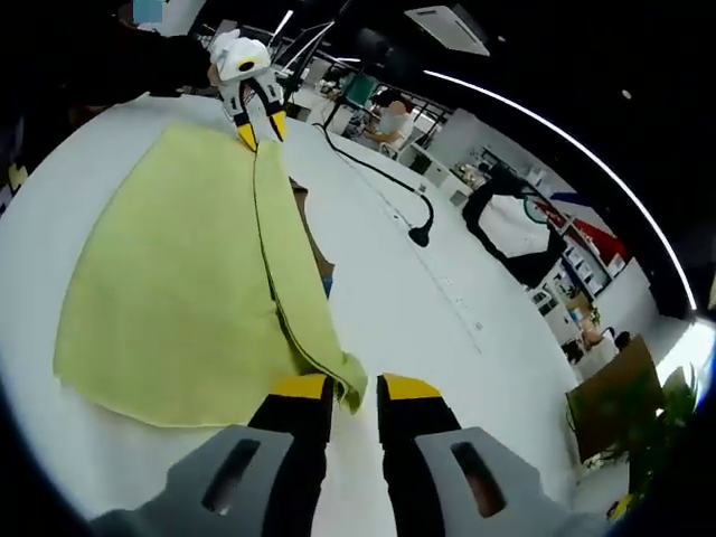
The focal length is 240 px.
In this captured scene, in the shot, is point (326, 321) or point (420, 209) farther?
point (420, 209)

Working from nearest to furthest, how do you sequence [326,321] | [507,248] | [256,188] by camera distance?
[326,321], [256,188], [507,248]

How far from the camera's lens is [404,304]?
0.777ft

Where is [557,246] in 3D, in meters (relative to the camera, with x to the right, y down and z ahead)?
(0.775, -0.081, 0.656)

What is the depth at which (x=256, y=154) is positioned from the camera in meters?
0.280

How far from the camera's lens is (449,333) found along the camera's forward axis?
9.59 inches

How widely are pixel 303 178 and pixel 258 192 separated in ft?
0.370

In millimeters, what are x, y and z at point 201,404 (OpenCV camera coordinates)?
(-76, 68, 84)

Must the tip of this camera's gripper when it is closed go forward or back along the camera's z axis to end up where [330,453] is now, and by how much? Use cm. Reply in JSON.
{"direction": "back", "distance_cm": 2.6}

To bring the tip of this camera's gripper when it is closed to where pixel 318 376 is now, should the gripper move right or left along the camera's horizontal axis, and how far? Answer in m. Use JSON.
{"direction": "left", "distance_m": 0.029}

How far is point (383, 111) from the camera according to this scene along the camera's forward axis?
2003 mm

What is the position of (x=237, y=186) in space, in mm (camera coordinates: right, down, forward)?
(-126, -87, 220)

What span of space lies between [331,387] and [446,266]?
325 mm

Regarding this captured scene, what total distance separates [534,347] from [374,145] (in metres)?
2.202

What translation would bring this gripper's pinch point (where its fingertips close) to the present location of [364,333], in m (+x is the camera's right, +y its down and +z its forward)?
(-0.004, -0.003, 0.053)

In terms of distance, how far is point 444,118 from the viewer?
549.4cm

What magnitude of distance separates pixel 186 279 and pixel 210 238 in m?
0.044

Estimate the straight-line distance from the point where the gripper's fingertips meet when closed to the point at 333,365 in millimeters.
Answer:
25

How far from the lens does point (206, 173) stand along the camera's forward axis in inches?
8.05

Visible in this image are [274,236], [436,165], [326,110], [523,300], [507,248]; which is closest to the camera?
[274,236]

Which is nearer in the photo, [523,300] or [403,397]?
[403,397]

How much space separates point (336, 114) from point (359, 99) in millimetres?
426

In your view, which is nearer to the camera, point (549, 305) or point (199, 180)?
point (199, 180)

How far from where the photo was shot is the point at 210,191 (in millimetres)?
191

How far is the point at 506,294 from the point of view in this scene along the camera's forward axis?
1.591ft

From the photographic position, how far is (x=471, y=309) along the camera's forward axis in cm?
31.8

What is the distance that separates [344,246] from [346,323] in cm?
9.9
